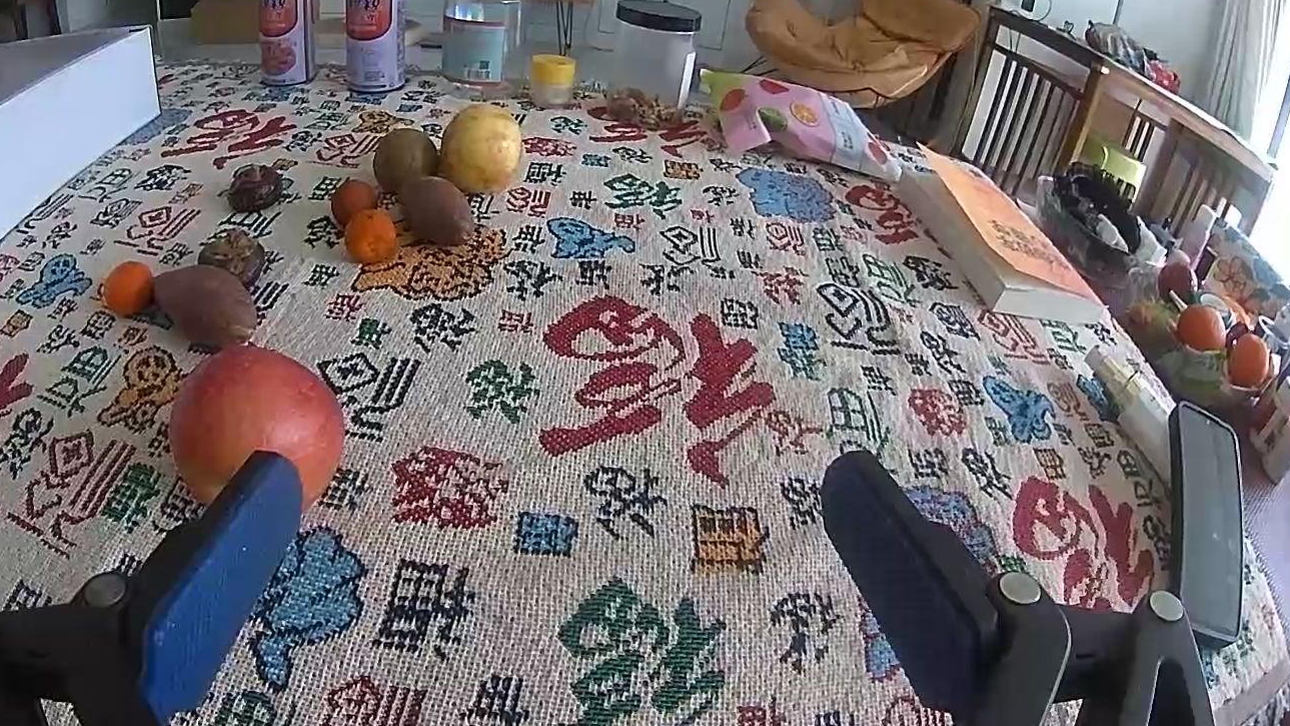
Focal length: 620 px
Q: If the camera panned left, would the red apple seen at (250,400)'s distance from the centre of the view grow?
A: No
Q: Pushed sideways the short way to the frame's border, which border does the small orange seen at (128,286) hit, left or right?
A: Left
Q: Would panning the wrist camera slightly left bring the red apple nearer the image centre?
A: Yes
Q: If the gripper traveled in a straight line from the camera to each object, which trip would be shorter, the small orange seen at (128,286) or the red apple?
A: The red apple
Q: For the small orange seen at (128,286) to have a larger x coordinate than the yellow fruit seen at (478,155), which way must the x-axis increase across the image: right or left?
A: Left
Q: If someone viewed this photo upside down, would the red apple look higher than the small orange seen at (128,286) to them?
A: Yes
